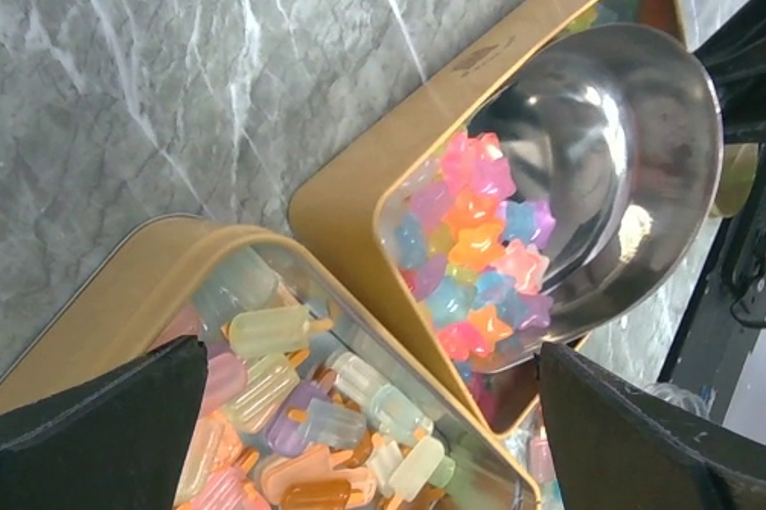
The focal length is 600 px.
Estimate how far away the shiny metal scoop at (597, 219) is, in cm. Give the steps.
Physical size ≈ 12.0 cm
Edges: (592, 30), (600, 323)
Apparent size = √((600 - 592)² + (323 - 30)²) = 293 px
Depth = focal length · physical size / apparent size = 600 · 12.0 / 293 = 24.6 cm
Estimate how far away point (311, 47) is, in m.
0.207
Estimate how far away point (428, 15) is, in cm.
23.7
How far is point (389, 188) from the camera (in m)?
0.173
